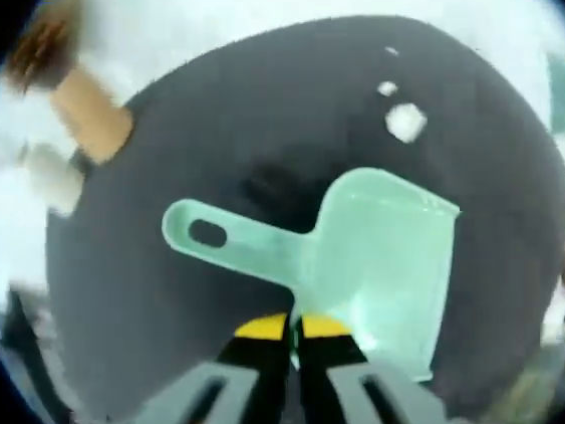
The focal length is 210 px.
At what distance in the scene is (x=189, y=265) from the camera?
152 millimetres

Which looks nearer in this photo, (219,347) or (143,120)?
(219,347)

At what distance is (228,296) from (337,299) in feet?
0.255

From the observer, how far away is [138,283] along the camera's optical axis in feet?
0.490

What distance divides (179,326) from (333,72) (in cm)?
32.0

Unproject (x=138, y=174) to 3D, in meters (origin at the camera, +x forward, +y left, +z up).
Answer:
(0.196, 0.162, 0.042)

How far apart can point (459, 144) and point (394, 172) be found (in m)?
0.113

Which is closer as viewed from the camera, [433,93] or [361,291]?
[361,291]

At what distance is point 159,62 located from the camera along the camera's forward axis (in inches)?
10.25

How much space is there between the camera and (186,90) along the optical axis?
246 mm

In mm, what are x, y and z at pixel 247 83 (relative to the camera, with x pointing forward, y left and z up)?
(231, 46, 162)

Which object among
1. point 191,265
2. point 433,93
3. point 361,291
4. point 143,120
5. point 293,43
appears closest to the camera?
point 361,291

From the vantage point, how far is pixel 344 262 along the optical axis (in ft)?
0.392

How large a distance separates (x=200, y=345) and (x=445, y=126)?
13.06 inches

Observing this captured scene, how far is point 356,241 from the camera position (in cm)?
12.2

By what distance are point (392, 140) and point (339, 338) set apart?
180mm

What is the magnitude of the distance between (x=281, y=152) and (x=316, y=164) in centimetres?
3.3

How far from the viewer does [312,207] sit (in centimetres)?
16.0

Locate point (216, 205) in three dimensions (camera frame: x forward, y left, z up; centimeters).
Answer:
(16.9, 5.5, 0.5)

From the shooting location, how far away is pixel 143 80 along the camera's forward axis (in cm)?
26.9

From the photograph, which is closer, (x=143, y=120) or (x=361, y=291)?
(x=361, y=291)

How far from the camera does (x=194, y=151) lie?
0.641ft

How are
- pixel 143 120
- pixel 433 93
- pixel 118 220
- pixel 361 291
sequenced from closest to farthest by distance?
pixel 361 291 → pixel 118 220 → pixel 433 93 → pixel 143 120
